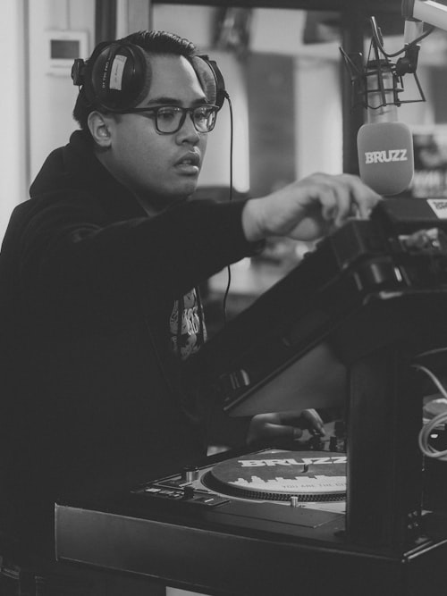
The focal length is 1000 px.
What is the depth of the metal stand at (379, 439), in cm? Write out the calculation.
Opposite edges: (386, 354), (383, 546)
Actual size across the view ≈ 19.5 cm
Size in pixels = √((386 - 383)² + (546 - 354)²) = 192 px
Distance = focal length · actual size / size in pixels = 1000 · 19.5 / 192 = 101.6 cm
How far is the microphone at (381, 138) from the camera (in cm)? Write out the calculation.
Opposite edges: (380, 65), (387, 196)
Actual size across the view ≈ 16.7 cm
Size in pixels = √((387 - 380)² + (196 - 65)²) = 131 px
Distance = focal length · actual size / size in pixels = 1000 · 16.7 / 131 = 127.5 cm
